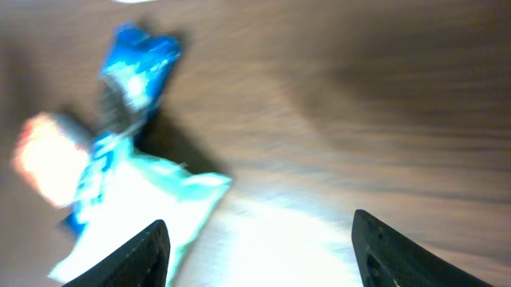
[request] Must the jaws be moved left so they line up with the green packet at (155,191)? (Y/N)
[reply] Y.
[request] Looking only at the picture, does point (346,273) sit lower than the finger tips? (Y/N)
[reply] Y.
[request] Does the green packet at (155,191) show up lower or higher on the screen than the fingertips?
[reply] Higher.
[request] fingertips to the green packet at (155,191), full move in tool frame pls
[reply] Left: 72mm, down: 40mm, forward: 84mm.
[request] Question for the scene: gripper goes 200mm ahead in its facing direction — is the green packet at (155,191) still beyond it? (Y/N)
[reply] N.
